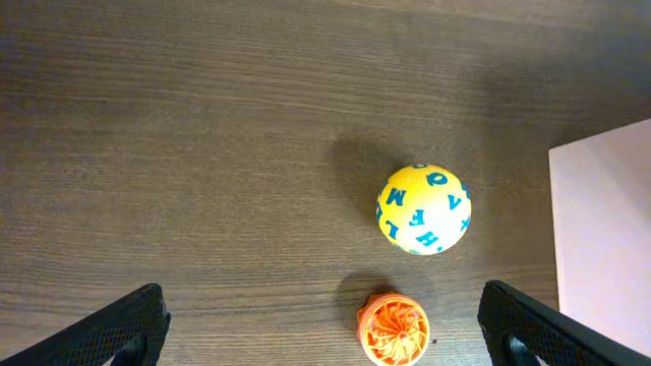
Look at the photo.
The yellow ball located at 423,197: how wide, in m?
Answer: About 0.063 meters.
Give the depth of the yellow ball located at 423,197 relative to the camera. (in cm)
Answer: About 21.6 centimeters.
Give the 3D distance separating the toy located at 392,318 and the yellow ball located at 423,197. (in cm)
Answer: About 9.3 centimeters.
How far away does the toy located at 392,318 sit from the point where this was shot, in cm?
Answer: About 23.9 centimeters.
